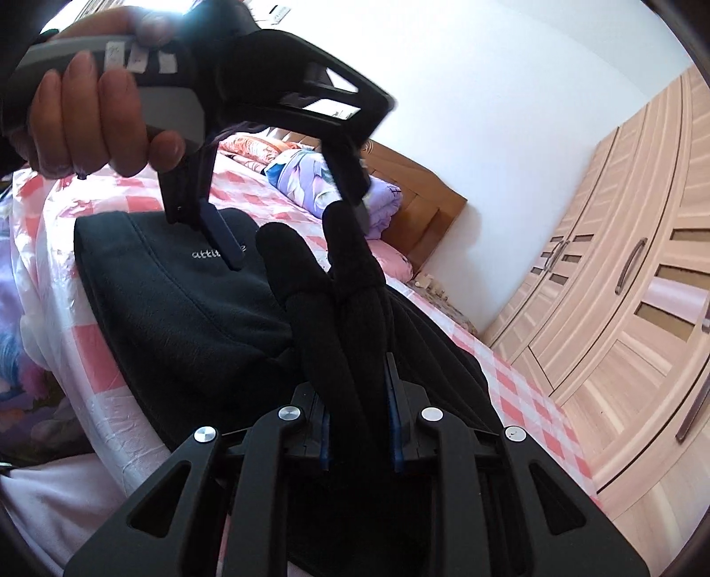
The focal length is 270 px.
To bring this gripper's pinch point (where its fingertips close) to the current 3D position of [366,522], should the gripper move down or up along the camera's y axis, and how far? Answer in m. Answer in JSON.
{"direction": "down", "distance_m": 0.060}

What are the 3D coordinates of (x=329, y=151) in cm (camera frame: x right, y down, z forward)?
(-1.3, -7.2, 12.4)

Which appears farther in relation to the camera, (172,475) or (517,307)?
(517,307)

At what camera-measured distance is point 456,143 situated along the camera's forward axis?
1.631 metres

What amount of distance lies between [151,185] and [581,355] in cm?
107.0

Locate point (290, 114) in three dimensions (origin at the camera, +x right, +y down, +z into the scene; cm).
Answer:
(-3.1, -8.7, 10.9)

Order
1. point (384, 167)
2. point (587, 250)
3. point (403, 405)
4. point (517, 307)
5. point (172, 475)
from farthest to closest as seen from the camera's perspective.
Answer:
point (384, 167) → point (517, 307) → point (587, 250) → point (403, 405) → point (172, 475)

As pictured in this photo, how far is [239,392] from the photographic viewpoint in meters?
0.128

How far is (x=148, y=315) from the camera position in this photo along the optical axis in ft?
0.404

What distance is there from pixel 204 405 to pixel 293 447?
0.242 feet

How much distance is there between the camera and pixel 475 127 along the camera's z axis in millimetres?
1555

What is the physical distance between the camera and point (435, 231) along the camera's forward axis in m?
1.702

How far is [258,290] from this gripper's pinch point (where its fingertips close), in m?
0.127

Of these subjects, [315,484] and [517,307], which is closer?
[315,484]

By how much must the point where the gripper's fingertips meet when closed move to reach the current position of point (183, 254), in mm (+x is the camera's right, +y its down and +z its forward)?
(-148, -71, 72)

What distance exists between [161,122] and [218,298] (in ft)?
0.434

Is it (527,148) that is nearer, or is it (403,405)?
(403,405)

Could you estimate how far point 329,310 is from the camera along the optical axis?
0.114 meters

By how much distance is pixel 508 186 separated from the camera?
155.0 centimetres

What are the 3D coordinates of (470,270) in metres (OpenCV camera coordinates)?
(0.780, -0.166, 1.741)

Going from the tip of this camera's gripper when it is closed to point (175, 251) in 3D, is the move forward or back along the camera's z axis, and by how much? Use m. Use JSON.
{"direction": "forward", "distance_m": 0.066}

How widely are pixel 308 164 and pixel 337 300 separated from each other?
141.0 centimetres

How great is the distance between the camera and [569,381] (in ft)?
1.804

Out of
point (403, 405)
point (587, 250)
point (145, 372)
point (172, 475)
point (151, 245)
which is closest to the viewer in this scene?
point (172, 475)

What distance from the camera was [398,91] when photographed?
1701 millimetres

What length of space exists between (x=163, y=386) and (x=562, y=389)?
2.743 feet

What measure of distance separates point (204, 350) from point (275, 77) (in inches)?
5.56
